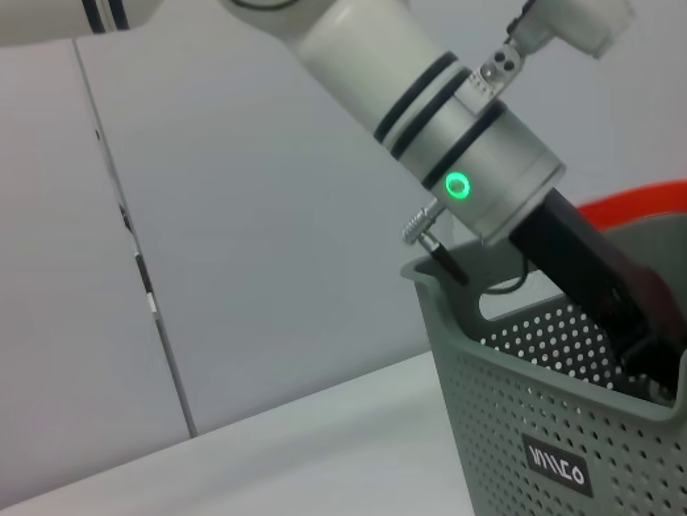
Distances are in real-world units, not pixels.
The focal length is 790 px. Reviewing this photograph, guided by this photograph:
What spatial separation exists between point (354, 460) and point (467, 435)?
230 mm

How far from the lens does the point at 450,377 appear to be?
52.6 cm

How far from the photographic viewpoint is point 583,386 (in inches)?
14.67

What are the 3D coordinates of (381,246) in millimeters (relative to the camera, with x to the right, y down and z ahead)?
(46, -14, 970)

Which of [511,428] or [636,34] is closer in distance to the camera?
[511,428]

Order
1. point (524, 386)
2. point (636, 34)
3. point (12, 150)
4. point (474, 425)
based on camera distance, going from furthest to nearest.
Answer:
point (12, 150), point (636, 34), point (474, 425), point (524, 386)

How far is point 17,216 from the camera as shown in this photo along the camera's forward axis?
0.84 m

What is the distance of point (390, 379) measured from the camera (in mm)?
917

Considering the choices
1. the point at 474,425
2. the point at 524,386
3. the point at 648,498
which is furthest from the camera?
the point at 474,425

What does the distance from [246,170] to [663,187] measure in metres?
0.46

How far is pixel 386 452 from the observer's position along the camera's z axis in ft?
2.41

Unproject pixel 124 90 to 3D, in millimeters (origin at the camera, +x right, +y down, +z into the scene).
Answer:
(-230, -177, 855)

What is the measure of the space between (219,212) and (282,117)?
0.13 metres

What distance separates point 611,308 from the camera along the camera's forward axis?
45.6 cm

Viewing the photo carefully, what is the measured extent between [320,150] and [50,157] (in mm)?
290

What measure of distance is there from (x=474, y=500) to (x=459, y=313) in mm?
133

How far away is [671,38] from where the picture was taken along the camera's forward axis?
61.2 centimetres

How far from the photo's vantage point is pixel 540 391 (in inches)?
16.18

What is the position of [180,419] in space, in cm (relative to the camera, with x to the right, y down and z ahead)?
(-18.7, 18.6, 92.2)

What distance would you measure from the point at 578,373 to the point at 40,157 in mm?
576

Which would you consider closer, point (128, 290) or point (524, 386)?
point (524, 386)

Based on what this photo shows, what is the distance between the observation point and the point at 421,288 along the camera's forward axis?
0.52m

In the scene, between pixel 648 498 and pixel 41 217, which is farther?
pixel 41 217
